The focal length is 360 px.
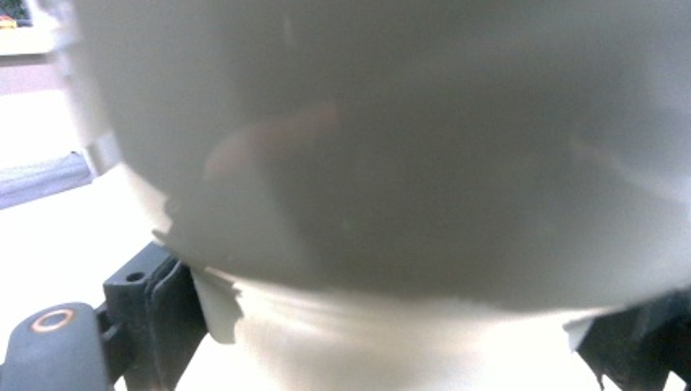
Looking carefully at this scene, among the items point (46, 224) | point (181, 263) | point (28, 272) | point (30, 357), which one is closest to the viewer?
point (30, 357)

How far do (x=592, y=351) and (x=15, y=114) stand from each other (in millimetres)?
1724

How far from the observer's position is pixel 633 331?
0.217 ft

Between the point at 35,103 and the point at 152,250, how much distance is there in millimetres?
1647

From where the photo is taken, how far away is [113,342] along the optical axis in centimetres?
6.4

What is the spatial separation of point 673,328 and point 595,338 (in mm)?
13

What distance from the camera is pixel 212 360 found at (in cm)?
22.1

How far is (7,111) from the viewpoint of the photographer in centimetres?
122.8

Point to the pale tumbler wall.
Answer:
[391,147]

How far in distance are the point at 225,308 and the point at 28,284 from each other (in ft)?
0.982

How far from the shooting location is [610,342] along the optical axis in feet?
0.230

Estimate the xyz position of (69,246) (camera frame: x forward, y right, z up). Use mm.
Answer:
(319, -252, -46)

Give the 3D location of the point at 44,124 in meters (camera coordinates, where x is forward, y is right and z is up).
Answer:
(1.317, -1.129, 0.267)

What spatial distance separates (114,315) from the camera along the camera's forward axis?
6.8 cm

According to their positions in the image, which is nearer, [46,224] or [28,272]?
[28,272]

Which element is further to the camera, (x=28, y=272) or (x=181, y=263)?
(x=28, y=272)

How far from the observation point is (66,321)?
6.3 centimetres

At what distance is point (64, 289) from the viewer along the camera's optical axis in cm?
27.1
